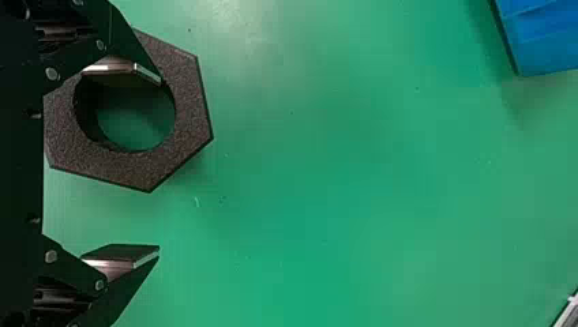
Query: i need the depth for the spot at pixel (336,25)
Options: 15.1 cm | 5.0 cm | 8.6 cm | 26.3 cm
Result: 26.3 cm
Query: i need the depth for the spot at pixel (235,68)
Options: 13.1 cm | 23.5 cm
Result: 23.5 cm
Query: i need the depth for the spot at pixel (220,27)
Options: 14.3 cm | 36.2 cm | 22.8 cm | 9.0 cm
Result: 22.8 cm
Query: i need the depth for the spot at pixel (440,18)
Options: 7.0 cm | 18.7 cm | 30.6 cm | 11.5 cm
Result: 30.6 cm
